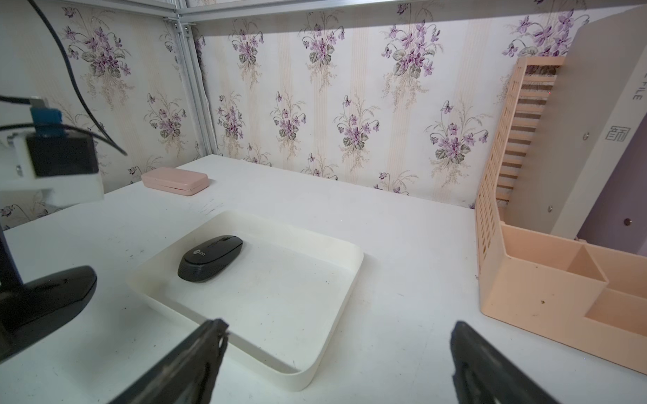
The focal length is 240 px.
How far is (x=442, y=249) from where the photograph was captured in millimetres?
399

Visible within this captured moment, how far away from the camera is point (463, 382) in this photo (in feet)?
0.261

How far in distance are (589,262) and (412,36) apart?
45.6 cm

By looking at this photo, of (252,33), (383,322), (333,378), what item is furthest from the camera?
(252,33)

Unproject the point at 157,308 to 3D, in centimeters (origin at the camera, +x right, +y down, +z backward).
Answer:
(-20.7, 12.4, -30.3)

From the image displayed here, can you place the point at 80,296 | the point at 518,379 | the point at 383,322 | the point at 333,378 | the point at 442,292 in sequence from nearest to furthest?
the point at 518,379 < the point at 80,296 < the point at 333,378 < the point at 383,322 < the point at 442,292

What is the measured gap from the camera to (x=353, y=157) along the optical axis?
2.100ft

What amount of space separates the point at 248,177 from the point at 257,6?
1.280ft

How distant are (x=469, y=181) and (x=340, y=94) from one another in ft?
1.188

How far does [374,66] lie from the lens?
1.744 ft

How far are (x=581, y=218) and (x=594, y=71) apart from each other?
0.540 feet

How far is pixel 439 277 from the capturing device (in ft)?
1.144

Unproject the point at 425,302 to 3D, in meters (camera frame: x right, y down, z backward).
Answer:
(0.136, 0.125, -0.312)

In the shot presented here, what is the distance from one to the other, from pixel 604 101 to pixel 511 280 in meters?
0.197

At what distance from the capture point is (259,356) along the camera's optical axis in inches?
10.27

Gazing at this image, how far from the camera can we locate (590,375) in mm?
234

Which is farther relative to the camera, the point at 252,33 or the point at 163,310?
the point at 252,33

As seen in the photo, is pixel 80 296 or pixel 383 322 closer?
pixel 80 296

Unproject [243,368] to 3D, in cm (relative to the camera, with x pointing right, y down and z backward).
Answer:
(-8.3, 16.2, -25.1)

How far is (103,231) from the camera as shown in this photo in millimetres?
463

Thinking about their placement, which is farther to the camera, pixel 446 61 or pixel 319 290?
pixel 446 61

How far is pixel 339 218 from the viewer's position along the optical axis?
19.39 inches

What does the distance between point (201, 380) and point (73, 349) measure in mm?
311
